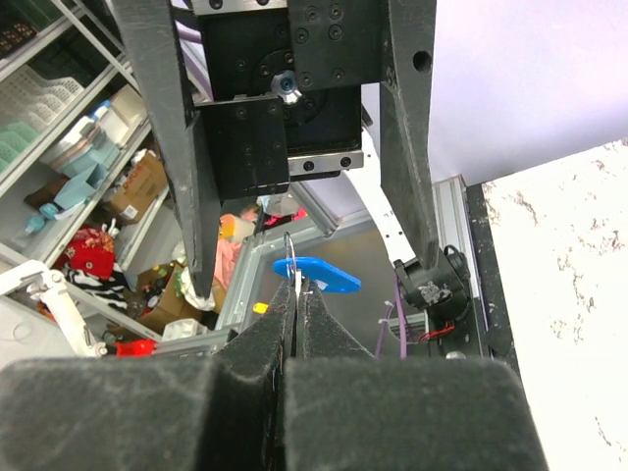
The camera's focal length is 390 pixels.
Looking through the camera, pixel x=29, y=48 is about 194 cm away.
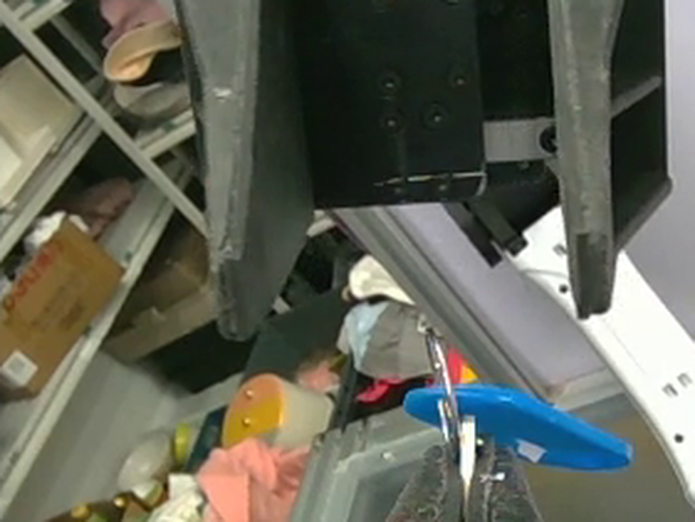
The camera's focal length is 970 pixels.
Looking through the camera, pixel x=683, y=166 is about 72 cm away.
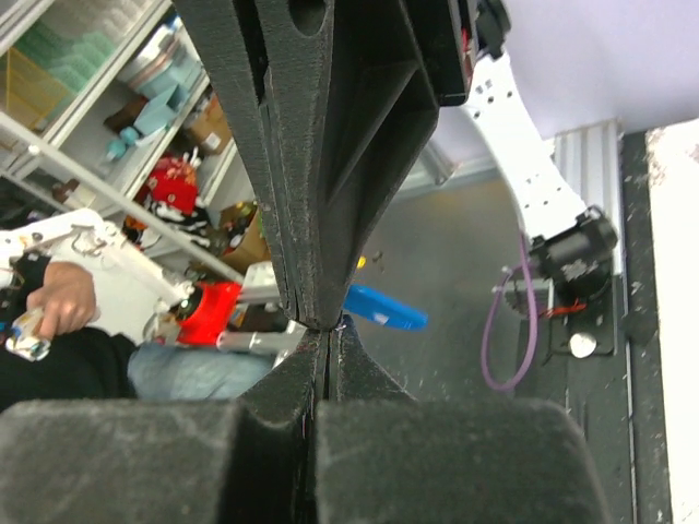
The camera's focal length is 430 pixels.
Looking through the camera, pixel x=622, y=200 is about 60 cm away.
